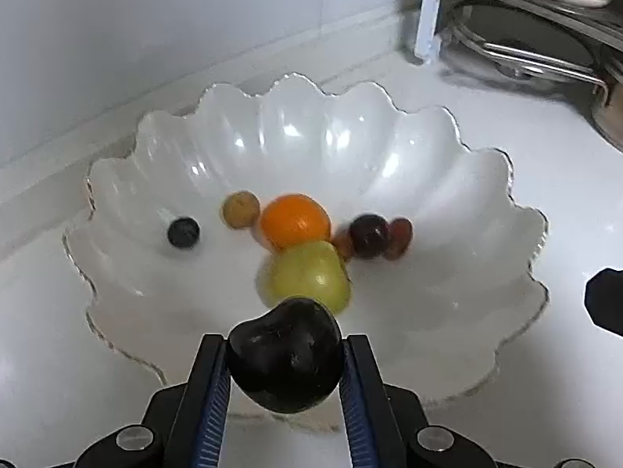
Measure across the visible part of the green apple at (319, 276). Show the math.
Real size ≈ 4.4 cm
Opposite edges: (270, 267), (349, 282)
Size in the image = √((349 - 270)² + (282 - 267)²) = 80 px
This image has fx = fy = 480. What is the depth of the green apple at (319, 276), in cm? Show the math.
Distance from the camera = focal length × real size / size in the image = 480 × 4.4 / 80 = 26.4 cm
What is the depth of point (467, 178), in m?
0.327
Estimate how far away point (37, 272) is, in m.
0.322
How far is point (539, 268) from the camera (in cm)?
32.8
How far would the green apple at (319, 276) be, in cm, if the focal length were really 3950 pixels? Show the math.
Distance from the camera = focal length × real size / size in the image = 3950 × 4.4 / 80 = 217.2 cm
